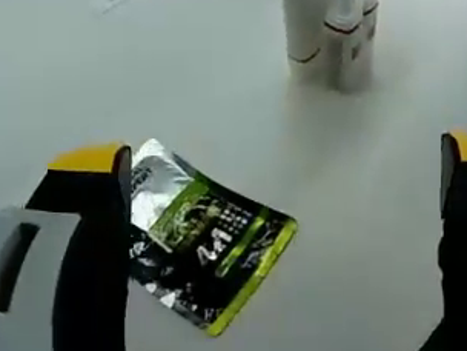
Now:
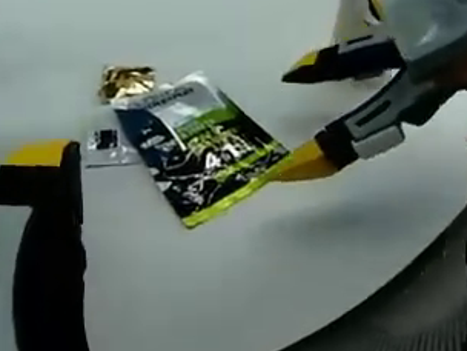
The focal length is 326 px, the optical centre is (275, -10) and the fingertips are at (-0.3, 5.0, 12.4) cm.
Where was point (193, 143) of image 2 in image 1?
[177, 241]
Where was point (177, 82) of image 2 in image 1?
[132, 164]
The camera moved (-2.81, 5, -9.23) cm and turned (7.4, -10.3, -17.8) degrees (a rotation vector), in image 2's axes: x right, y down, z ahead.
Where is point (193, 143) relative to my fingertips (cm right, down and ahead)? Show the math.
In image 1: (177, 241)
Lens distortion: too large to triangulate
Estimated depth ≈ 27.6 cm
Right of the camera ≈ -7.7 cm
Down from the camera ≈ 14.4 cm
Offset = (right, down, depth) - fingertips = (-7.7, 14.4, 27.6) - (-0.3, 5.0, 12.4) = (-7.4, 9.4, 15.2) cm
Would the fingertips close on that exact spot? no
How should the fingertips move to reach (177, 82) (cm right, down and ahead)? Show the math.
In image 1: (132, 164)
Lens distortion: too large to triangulate
Estimated depth ≈ 35.6 cm
Right of the camera ≈ -11.4 cm
Down from the camera ≈ 10.6 cm
Offset = (right, down, depth) - fingertips = (-11.4, 10.6, 35.6) - (-0.3, 5.0, 12.4) = (-11.1, 5.6, 23.2) cm
Would the fingertips close on that exact spot? no
